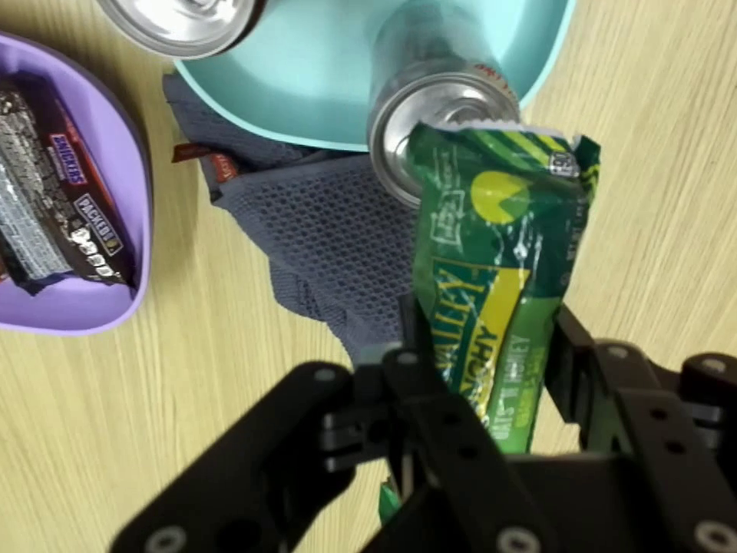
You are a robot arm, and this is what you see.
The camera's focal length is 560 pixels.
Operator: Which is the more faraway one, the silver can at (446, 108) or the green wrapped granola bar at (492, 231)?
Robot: The silver can lies farther out.
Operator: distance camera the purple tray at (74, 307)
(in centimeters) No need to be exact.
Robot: Its depth is about 37 cm.
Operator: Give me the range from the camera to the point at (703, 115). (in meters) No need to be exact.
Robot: The point at (703, 115) sits about 0.30 m away.
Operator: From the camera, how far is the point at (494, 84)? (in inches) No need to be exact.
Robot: Roughly 7 in from the viewpoint.
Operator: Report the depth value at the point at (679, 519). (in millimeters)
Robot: Looks like 72 mm.
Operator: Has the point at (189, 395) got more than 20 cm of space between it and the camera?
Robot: Yes.
